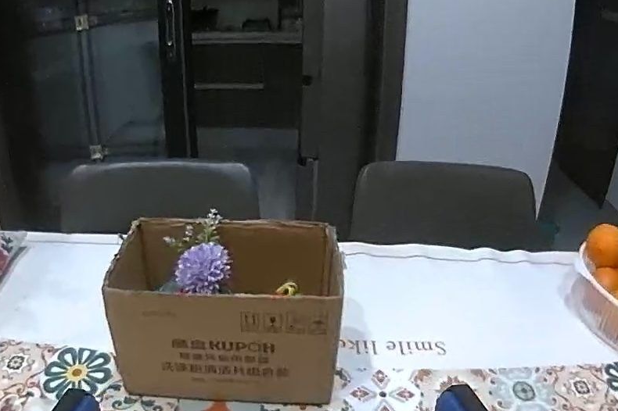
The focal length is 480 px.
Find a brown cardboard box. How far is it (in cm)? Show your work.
Location: (247, 344)
Opposite edges: (105, 307), (341, 314)
Apparent size = √((341 - 105)² + (314 - 307)²) = 236 px
Actual size ≈ 22.7 cm
Distance = focal length × actual size / apparent size = 480 × 22.7 / 236 = 46.2 cm
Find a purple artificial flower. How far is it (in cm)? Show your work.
Location: (203, 267)
Opposite edges: (175, 268), (230, 268)
Apparent size = 230 - 175 = 55 px
Actual size ≈ 5.8 cm
Distance = focal length × actual size / apparent size = 480 × 5.8 / 55 = 50.6 cm
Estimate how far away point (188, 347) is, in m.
0.473
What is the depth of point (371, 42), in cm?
153.2
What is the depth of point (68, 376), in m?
0.549
